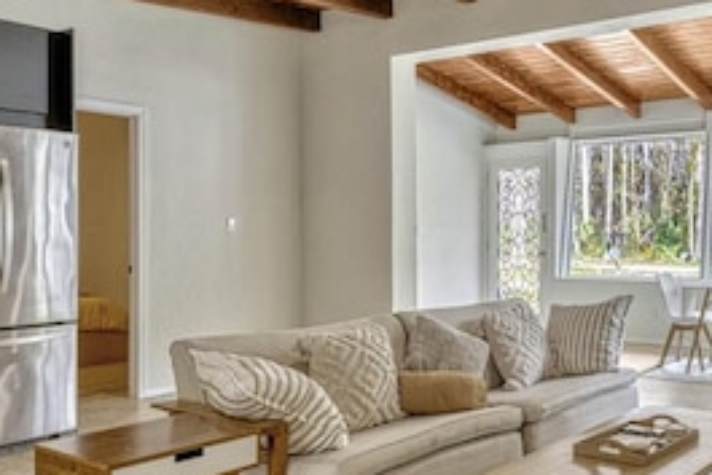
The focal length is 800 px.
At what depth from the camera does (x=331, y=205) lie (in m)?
6.70

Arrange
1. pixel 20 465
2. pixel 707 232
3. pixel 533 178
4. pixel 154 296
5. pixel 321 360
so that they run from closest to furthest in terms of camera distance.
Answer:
pixel 321 360
pixel 20 465
pixel 154 296
pixel 707 232
pixel 533 178

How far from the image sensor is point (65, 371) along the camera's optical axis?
16.6ft

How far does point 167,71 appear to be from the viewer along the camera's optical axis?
622 centimetres

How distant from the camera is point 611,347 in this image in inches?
163

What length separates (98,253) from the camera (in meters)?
8.41

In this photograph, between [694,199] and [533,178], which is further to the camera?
[533,178]

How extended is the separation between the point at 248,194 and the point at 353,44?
144 centimetres

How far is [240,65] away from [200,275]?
1648 millimetres

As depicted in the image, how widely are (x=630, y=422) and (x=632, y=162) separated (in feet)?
18.0

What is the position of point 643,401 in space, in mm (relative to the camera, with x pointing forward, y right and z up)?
(5180, 1954, -1124)

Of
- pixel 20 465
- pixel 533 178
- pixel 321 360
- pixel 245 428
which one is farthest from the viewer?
pixel 533 178

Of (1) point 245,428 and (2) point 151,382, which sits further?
(2) point 151,382

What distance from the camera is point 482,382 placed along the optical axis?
11.3 ft

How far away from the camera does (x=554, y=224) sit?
27.7 feet

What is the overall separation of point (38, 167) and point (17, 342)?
96cm

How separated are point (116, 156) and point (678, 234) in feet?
18.1

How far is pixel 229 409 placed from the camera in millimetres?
2782

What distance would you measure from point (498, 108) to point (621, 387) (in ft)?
17.1

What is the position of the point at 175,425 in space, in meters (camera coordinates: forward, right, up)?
(2.72, -0.53, -0.59)

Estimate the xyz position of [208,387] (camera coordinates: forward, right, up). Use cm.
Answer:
(281, -45, -49)

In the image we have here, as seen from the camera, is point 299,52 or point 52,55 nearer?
point 52,55

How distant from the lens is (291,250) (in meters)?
6.87
